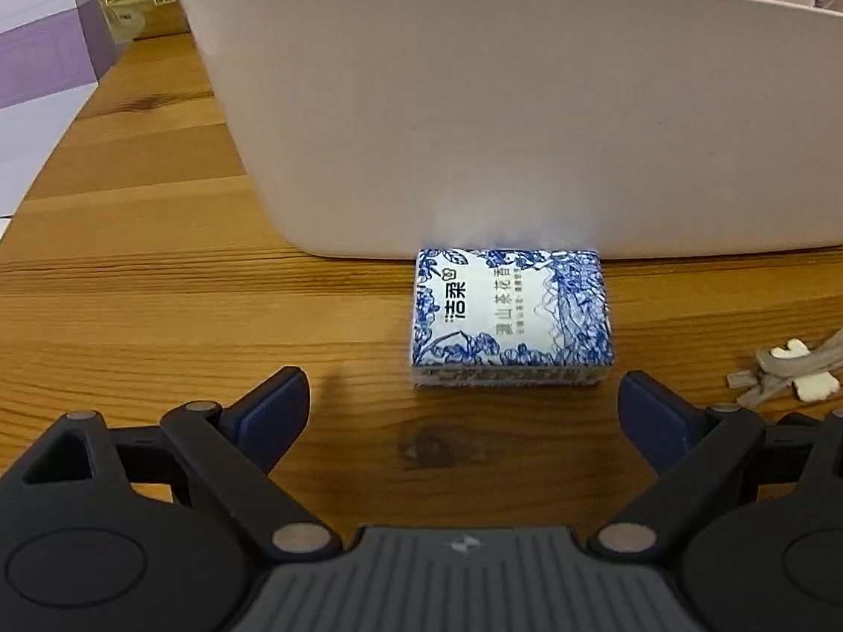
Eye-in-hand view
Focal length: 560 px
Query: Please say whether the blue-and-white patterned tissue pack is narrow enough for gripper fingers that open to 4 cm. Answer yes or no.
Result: no
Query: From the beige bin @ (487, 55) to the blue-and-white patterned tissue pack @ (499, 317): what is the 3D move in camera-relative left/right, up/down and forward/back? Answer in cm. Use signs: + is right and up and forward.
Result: 0.5, -7.1, 3.7
